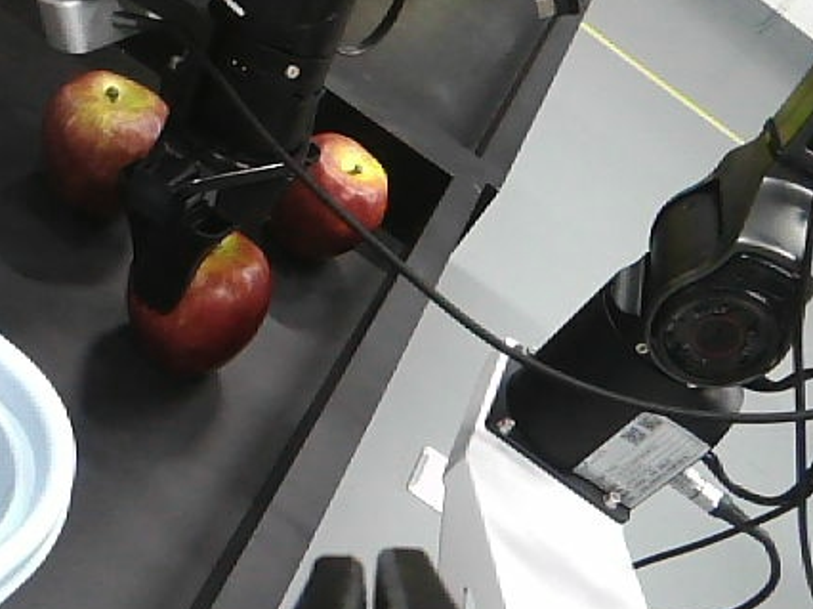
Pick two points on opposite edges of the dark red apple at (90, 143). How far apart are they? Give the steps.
Actual size ≈ 7.6 cm
Endpoints: (63, 198), (124, 76)
Size in pixels = sqrt((124 - 63)^2 + (198 - 76)^2) = 136 px
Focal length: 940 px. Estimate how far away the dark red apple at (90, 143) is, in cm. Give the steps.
Distance = focal length * actual size / size in pixels = 940 * 7.6 / 136 = 52.5 cm
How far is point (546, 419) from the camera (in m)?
0.49
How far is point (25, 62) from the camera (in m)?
0.64
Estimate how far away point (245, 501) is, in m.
0.50
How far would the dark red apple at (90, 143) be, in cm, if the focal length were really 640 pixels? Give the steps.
Distance = focal length * actual size / size in pixels = 640 * 7.6 / 136 = 35.8 cm
